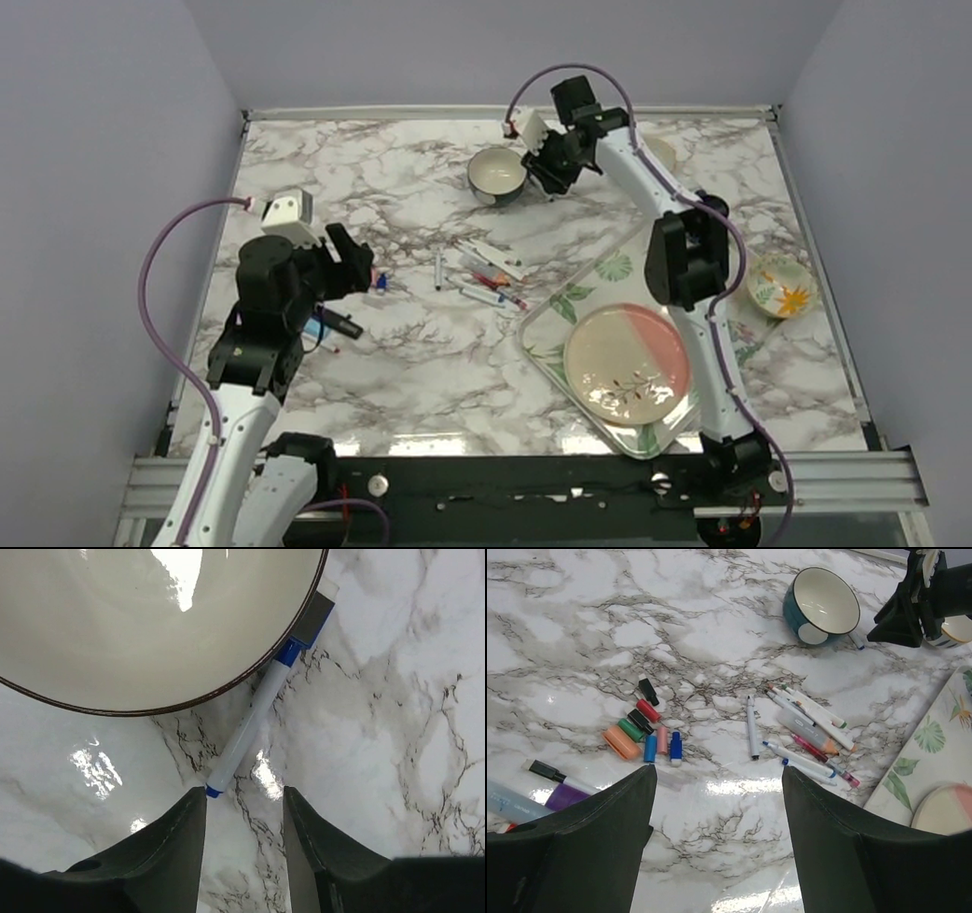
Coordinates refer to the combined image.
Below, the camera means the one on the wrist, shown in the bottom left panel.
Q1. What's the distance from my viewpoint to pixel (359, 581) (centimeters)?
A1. 17 centimeters

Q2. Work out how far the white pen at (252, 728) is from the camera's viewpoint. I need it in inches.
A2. 7 inches

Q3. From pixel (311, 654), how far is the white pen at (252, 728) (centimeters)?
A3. 4 centimeters

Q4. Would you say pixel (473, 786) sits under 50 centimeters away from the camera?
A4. yes

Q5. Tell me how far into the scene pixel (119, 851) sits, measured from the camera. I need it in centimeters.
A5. 8 centimeters

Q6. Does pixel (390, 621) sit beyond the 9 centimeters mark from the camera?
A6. yes

